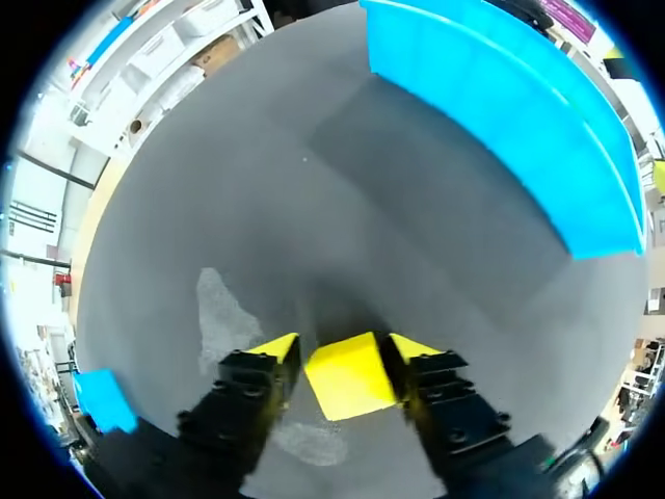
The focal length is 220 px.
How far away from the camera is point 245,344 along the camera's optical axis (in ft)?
0.37

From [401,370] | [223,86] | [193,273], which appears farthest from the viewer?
[223,86]

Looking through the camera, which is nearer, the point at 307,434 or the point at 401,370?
the point at 401,370

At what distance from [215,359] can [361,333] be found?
9.8 cm

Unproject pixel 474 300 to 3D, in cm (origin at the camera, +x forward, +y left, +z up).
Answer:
(10.5, -7.4, -2.6)

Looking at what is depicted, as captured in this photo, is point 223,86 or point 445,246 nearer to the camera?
point 445,246

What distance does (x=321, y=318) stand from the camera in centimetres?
11.2

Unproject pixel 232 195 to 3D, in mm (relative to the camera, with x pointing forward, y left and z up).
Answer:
(128, 73, 38)

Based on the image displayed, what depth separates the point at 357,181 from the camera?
0.395 ft

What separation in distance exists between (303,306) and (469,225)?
10.4cm

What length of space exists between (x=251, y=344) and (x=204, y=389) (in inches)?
2.58

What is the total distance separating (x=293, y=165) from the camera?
0.414 feet

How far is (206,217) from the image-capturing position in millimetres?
128

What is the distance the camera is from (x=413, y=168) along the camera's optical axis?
118mm

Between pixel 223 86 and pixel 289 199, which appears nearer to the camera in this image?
pixel 289 199

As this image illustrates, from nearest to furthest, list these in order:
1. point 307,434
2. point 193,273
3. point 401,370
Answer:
point 401,370 → point 307,434 → point 193,273

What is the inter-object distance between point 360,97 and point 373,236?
0.11 metres

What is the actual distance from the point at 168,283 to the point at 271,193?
0.10m

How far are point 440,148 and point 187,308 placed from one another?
0.657 feet

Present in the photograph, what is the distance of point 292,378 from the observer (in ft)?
0.29

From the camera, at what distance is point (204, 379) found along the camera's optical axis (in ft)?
0.37

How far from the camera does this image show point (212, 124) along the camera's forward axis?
0.14 metres

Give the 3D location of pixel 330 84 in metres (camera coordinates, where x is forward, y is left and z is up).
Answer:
(0.135, 0.009, 0.134)
